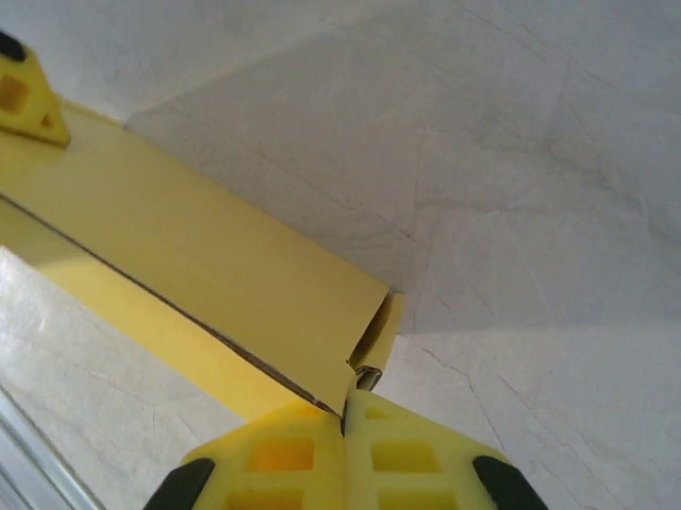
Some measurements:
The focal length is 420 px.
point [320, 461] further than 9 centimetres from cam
No

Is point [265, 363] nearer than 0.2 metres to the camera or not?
Yes

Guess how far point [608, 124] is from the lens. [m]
0.203 metres

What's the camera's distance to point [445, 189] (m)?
0.222 metres

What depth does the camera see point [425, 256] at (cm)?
22.7 centimetres

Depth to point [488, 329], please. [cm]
22.3 centimetres

